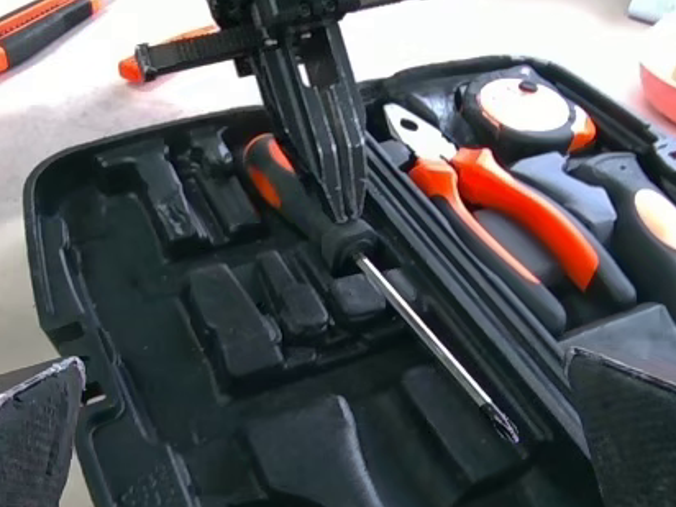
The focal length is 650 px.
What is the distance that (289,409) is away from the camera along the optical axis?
8.12 inches

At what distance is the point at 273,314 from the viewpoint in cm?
23.8

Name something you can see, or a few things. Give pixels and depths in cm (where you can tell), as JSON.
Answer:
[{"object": "tape measure", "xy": [527, 109], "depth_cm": 33.4}, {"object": "utility knife", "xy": [9, 38], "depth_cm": 37.6}, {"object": "slim orange tester", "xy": [130, 69]}, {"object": "hammer", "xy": [663, 228], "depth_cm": 27.8}, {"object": "screwdriver", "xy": [273, 173], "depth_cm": 28.6}]

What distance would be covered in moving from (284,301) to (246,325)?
0.059 feet

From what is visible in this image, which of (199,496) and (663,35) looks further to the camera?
(663,35)

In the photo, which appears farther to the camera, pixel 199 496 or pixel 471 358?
pixel 471 358

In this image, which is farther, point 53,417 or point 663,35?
point 663,35

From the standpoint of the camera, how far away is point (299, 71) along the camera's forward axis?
256 millimetres

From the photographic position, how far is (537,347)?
0.22 metres

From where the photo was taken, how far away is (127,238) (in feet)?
0.87

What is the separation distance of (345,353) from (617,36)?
36.9cm

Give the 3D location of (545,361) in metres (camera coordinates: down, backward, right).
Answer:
(0.036, -0.217, 0.067)

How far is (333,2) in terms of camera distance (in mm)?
247

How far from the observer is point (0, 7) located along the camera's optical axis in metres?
0.43

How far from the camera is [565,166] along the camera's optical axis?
1.032 ft

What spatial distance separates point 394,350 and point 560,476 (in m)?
0.07

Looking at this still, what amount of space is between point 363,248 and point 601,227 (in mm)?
104

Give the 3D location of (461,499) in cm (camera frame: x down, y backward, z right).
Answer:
(7.5, -19.6, 3.8)
